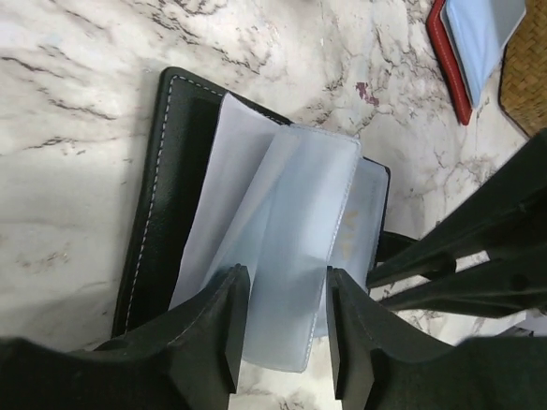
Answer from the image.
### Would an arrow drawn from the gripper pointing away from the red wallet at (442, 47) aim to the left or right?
left

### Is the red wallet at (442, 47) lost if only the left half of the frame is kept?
yes

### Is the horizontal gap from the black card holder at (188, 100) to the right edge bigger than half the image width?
yes

